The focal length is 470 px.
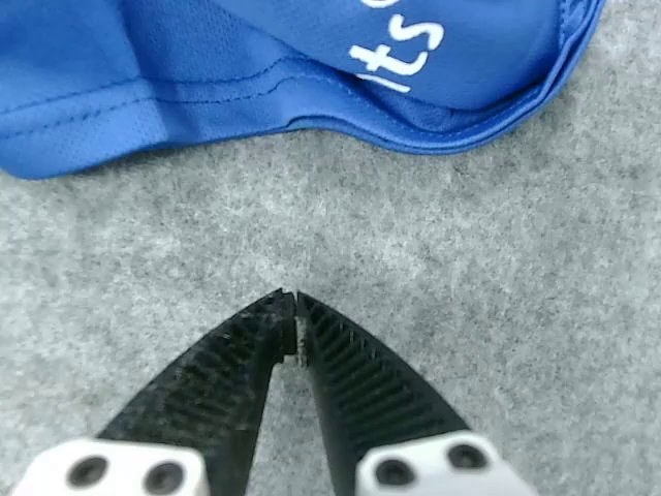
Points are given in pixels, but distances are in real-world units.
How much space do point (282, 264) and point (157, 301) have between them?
3.6 centimetres

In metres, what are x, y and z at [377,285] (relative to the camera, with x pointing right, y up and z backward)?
(0.016, -0.013, -0.138)

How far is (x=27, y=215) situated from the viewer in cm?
12.8

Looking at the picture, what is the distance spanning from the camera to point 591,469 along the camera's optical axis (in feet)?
0.47

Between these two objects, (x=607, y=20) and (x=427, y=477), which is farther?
(x=607, y=20)

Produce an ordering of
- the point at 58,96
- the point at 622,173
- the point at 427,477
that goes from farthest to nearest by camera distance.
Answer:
the point at 622,173 → the point at 58,96 → the point at 427,477

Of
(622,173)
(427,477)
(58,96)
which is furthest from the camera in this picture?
(622,173)

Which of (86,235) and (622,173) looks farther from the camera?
(622,173)

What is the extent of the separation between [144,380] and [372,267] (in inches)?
2.80

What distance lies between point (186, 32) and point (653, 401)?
179 mm

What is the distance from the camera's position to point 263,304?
121 millimetres

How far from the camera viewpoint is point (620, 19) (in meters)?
0.15

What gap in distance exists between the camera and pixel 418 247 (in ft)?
0.46

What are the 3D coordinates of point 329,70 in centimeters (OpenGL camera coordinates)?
(0.1, 4.9, -13.6)

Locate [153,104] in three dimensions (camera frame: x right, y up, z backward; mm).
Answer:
(-46, 36, -126)

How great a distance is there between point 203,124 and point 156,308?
0.05m

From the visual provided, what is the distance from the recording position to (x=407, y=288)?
0.457 ft

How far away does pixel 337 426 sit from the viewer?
0.279 feet

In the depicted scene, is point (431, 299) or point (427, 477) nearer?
point (427, 477)

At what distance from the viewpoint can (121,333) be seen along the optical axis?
0.425ft

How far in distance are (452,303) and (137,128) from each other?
0.10m

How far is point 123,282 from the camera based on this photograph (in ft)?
0.43
